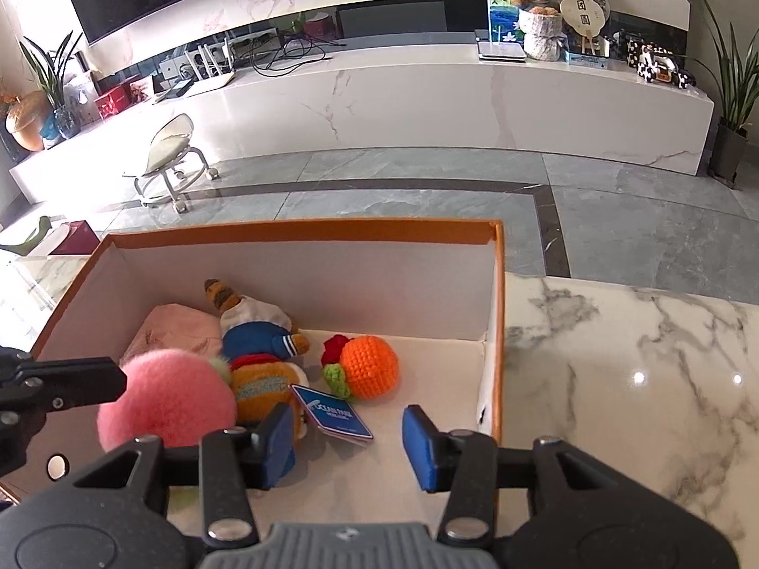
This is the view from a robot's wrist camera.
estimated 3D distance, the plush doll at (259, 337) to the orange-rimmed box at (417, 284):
108 millimetres
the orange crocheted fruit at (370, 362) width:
35 millimetres
